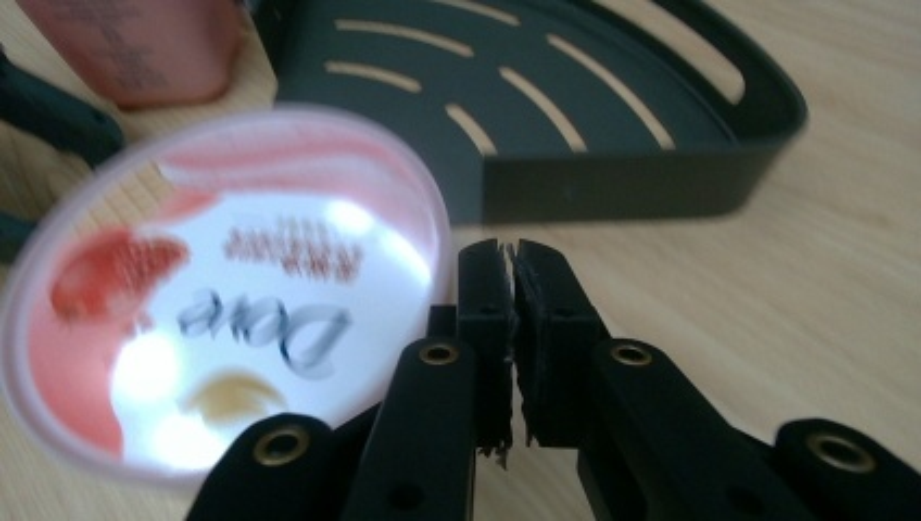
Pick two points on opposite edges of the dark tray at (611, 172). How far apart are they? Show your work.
True span ≈ 18.9 cm
Edges: (355, 111), (804, 111)
Span in the image = 804 − 355 = 449 px
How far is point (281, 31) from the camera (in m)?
0.250
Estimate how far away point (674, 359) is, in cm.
16.2
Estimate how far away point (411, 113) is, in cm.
23.1
